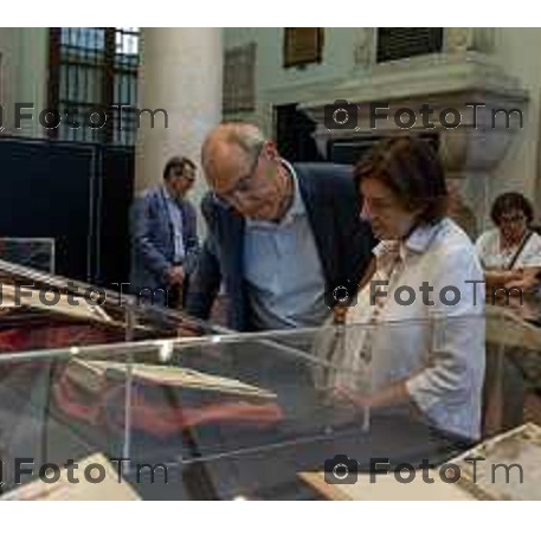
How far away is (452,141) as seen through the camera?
6109 mm

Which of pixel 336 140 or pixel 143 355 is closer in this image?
pixel 143 355

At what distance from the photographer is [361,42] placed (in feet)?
24.1

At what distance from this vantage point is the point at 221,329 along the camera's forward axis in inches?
74.2

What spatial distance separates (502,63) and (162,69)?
2535mm

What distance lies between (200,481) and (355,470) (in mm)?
222

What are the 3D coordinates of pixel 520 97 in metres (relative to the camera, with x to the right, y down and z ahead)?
(1.63, -1.13, 6.17)

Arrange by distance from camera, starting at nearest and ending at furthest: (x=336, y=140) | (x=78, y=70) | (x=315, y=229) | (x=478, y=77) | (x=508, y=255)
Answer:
1. (x=315, y=229)
2. (x=508, y=255)
3. (x=478, y=77)
4. (x=336, y=140)
5. (x=78, y=70)

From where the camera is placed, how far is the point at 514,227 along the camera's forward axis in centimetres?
402

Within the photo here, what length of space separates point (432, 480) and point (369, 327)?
304 millimetres

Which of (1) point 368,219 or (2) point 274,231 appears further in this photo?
(2) point 274,231

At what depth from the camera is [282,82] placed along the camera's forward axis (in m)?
8.39

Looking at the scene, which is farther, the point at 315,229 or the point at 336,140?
the point at 336,140

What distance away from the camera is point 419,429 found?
4.92 feet

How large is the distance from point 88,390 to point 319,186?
0.89 m

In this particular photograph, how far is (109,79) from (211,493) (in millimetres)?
8894

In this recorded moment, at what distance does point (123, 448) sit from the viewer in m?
1.38

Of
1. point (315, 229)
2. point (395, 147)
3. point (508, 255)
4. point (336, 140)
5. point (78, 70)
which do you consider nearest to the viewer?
point (395, 147)

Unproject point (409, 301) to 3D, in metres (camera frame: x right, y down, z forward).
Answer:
(0.25, 0.06, 1.71)

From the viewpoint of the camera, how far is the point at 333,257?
7.09 ft

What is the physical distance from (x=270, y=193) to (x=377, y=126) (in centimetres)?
503

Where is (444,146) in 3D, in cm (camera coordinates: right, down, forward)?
(113, -81, 615)

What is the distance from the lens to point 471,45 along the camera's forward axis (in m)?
6.32
